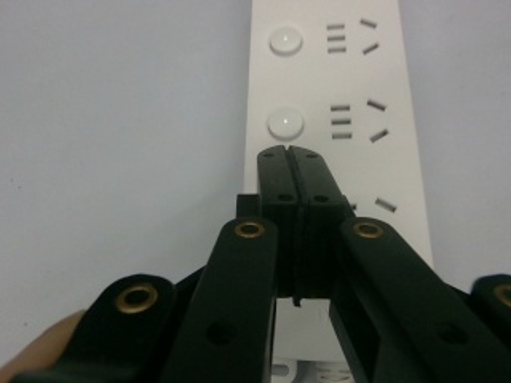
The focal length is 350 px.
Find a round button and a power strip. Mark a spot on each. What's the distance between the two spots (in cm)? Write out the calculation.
Round button: at (286, 37), depth ≈ 16.2 cm
Power strip: at (331, 102), depth ≈ 14.8 cm
Gap across the image ≈ 3.9 cm
Depth gap = 16.2 - 14.8 = 1.4 cm
Straight-line distance = √(gap across the image² + depth gap²) = √(3.9² + 1.4²) = 4.1 cm
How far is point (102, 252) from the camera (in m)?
0.173
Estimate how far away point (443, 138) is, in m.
0.168
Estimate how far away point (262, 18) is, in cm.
16.9
